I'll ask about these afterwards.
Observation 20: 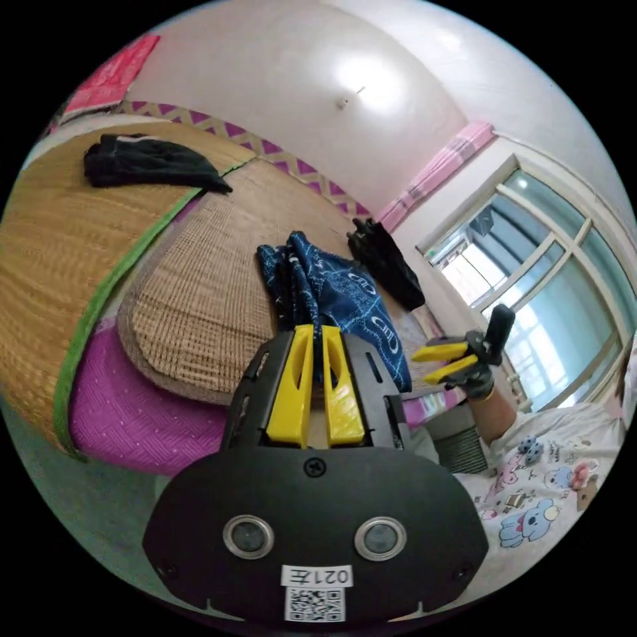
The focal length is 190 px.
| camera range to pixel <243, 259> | 0.32 metres |
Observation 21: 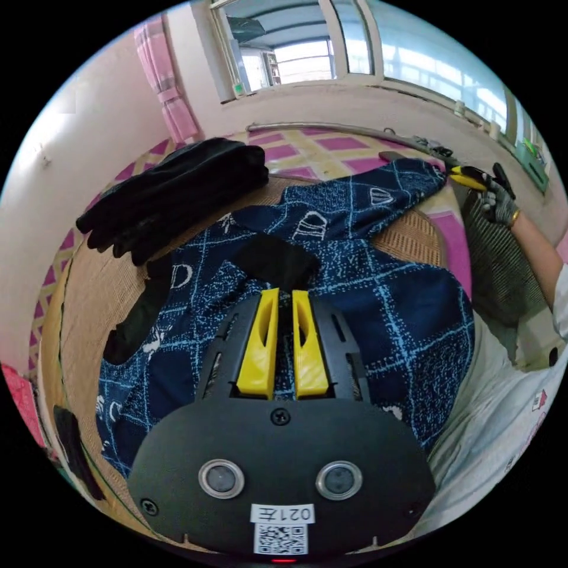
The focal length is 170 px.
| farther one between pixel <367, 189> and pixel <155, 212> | pixel <367, 189> |
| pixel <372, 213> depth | 0.25 metres |
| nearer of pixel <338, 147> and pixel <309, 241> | pixel <309, 241> |
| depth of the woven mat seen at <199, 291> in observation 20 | 0.22 metres |
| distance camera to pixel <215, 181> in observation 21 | 0.29 metres |
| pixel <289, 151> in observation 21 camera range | 0.50 metres |
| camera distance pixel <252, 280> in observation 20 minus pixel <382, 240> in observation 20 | -0.39 metres |
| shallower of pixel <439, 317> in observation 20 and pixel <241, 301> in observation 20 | pixel <241, 301> in observation 20 |
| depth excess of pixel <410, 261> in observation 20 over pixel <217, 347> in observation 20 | 1.57 metres |
